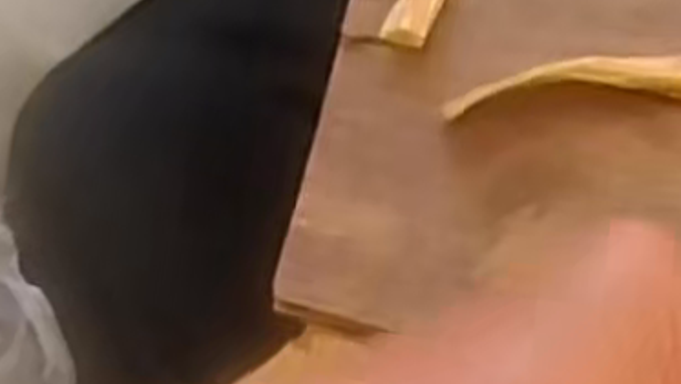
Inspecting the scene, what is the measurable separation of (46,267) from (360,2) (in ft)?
0.424

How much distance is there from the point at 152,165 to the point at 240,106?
0.134 feet

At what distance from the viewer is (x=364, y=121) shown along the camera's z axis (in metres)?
0.408

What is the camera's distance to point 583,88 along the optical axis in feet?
1.304

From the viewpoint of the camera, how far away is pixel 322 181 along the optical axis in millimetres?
400

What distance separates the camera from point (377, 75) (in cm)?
41.3

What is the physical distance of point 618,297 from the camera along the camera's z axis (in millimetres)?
181

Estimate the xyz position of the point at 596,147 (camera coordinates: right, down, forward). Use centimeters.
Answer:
(7.7, -1.4, 39.2)

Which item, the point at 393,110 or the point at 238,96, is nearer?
the point at 393,110

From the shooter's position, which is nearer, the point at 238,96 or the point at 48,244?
the point at 48,244

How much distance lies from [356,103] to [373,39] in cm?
2.2

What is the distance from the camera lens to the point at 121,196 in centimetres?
42.5

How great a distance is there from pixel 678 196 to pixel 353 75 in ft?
0.356

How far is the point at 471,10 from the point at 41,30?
0.175m

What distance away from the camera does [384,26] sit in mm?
412

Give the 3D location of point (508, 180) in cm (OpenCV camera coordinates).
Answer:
(5.1, -0.4, 39.1)

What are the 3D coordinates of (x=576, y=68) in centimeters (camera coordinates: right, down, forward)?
(7.0, -3.7, 38.8)

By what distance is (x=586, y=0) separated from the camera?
1.351 ft

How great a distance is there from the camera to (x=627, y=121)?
394mm

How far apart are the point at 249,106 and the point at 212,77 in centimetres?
2.9
